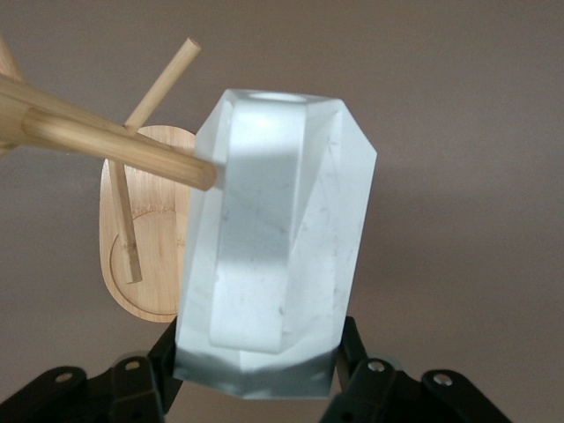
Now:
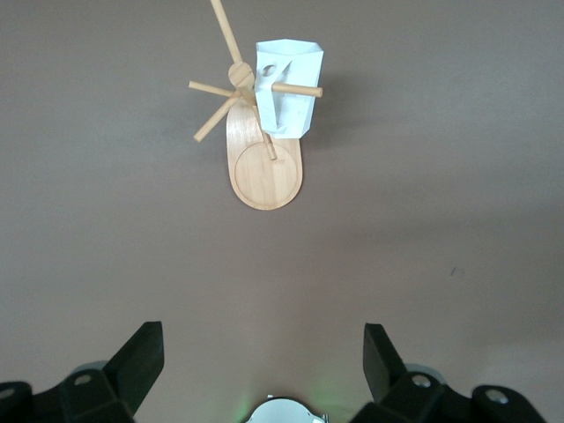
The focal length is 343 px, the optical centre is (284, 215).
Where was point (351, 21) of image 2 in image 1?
[324, 37]
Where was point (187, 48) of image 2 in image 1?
[43, 37]
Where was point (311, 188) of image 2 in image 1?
hidden
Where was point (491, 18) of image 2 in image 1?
[523, 65]
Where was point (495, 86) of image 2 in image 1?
[523, 162]
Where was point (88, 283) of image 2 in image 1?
out of view
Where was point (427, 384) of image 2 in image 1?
on the gripper
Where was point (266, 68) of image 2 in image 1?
moved
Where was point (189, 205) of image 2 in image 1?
[23, 304]
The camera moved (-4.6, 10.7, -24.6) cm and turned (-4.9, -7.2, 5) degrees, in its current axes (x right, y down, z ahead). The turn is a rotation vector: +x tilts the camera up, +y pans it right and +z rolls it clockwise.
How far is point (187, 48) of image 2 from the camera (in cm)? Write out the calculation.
Same point in image 1: (43, 37)
Lens distortion: small
With the camera's turn undone = (43, 37) rotated by (4.9, 7.2, -5) degrees = (79, 34)
Parallax in x = 79 - 187 = -108 px
Pixels from centre = 79 - 284 = -205 px
Depth = (focal length · move right - pixels from centre · move ahead) / parallax = (343 · (-4.6) - (-205) · (-24.6)) / (-108) = (-1577.8 - 5043) / (-108) = -6620.8 / (-108) = 61.3 cm
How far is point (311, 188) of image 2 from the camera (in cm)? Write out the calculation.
Same point in image 1: hidden, so can't triangulate
Depth by eye ≈ 65.8 cm
